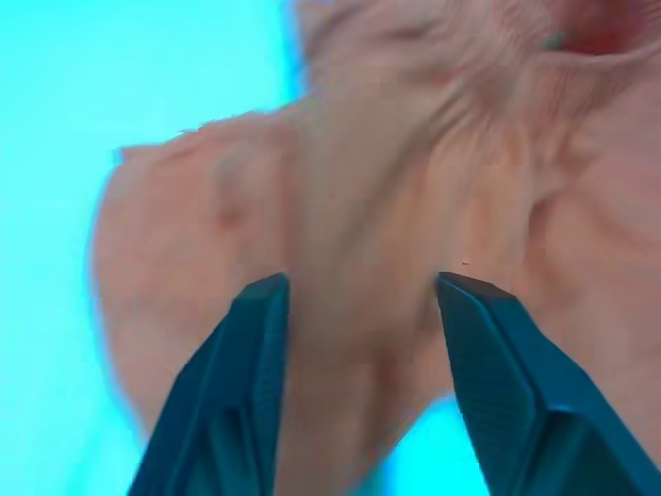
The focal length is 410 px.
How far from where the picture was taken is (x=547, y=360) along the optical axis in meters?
0.066

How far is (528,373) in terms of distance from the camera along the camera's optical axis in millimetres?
64

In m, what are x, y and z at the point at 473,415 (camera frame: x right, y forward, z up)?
(0.028, 0.080, -0.033)

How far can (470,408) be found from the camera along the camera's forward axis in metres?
0.082

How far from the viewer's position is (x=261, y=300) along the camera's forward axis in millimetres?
80

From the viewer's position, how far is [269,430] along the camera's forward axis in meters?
0.074

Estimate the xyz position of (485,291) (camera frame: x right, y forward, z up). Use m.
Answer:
(0.031, 0.082, -0.009)

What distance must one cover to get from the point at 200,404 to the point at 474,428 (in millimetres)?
53

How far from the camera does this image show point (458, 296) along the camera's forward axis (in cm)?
8.8

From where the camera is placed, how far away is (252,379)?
0.212 ft

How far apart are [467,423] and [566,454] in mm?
25

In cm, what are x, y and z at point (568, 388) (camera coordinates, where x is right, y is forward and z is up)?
(3.6, 6.1, -2.1)

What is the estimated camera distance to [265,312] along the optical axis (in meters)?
0.077

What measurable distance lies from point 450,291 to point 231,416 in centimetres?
5.5

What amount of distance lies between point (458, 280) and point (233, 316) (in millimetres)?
51

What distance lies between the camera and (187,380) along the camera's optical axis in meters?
0.065
